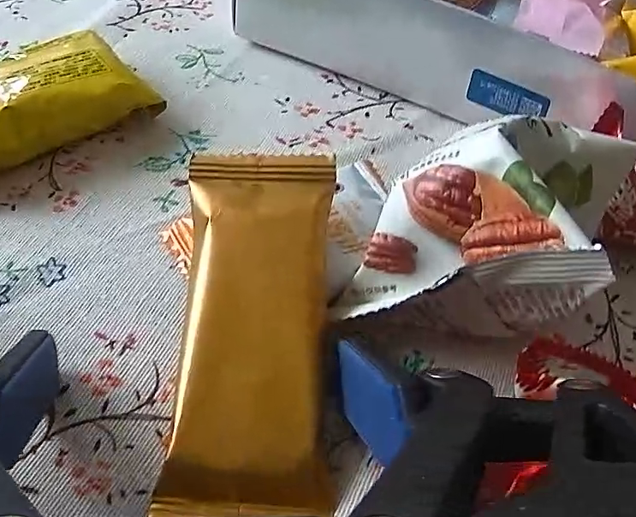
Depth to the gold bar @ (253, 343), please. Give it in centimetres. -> 14.7 centimetres or so.
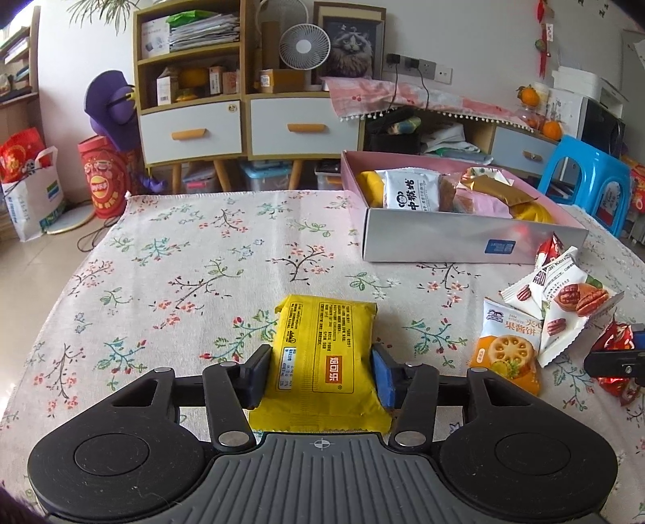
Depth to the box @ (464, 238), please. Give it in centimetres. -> 22.6 centimetres or so.
